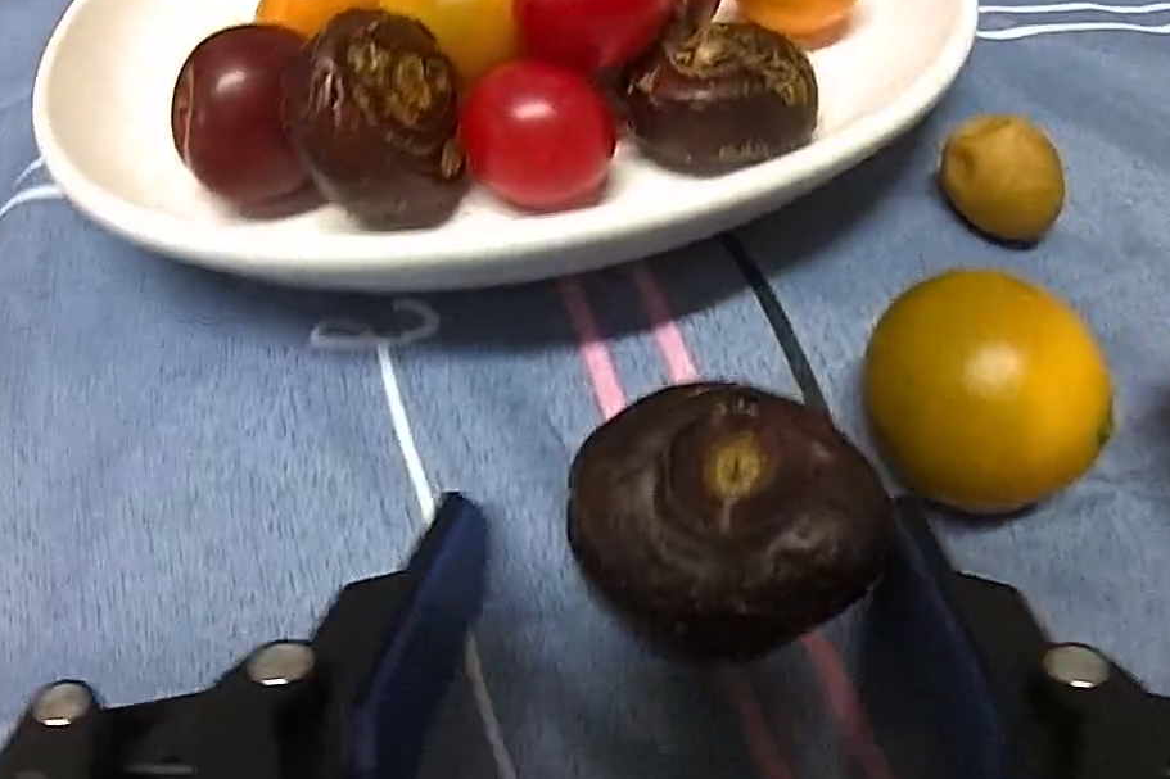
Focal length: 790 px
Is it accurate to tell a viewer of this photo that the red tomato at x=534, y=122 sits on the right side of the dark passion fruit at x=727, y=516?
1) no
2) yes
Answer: 1
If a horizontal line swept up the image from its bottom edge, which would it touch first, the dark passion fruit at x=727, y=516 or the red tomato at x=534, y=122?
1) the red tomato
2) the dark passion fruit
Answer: 2
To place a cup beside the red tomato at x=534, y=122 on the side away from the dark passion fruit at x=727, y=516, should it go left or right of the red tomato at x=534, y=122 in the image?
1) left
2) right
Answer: 1
